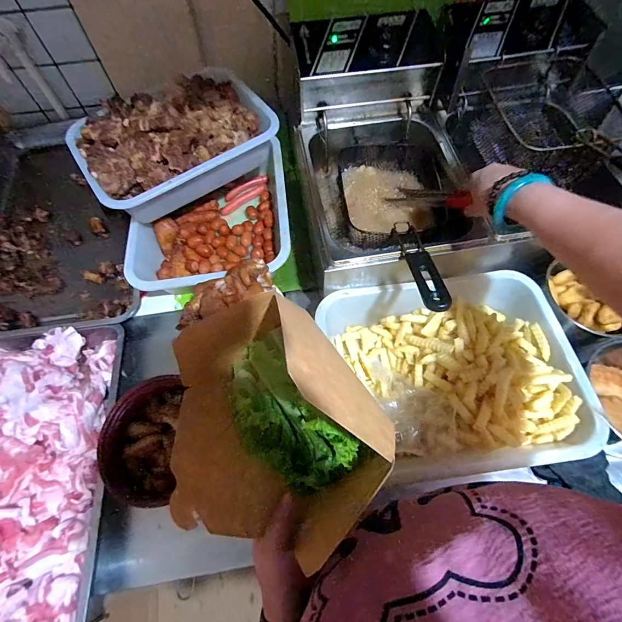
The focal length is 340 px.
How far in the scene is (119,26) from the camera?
75.6cm

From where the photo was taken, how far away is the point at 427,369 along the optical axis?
553mm

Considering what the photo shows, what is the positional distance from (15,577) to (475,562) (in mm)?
589

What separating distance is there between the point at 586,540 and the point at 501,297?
49.1 centimetres

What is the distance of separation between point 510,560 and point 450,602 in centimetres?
4.5

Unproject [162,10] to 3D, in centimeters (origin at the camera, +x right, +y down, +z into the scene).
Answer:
(-32.4, -65.5, 74.7)

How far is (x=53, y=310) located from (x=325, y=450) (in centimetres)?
64.6

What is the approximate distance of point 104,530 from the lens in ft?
1.58

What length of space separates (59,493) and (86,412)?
113 mm

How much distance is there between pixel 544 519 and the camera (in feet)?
0.70

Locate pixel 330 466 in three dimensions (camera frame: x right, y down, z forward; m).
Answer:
(0.018, 0.147, 0.323)

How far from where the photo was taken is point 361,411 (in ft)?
0.93

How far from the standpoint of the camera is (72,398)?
52.7 centimetres

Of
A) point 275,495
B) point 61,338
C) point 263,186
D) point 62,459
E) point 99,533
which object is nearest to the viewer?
point 275,495

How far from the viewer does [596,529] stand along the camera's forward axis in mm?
194

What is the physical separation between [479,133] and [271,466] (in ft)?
2.32

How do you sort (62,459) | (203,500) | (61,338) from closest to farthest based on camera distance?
(203,500)
(62,459)
(61,338)

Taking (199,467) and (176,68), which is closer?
(199,467)

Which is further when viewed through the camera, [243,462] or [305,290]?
[305,290]

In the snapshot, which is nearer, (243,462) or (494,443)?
(243,462)

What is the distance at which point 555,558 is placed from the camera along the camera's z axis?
0.633 feet

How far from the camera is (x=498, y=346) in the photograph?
0.54 m

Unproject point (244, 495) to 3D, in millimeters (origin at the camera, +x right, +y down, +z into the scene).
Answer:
(-63, 176, 326)
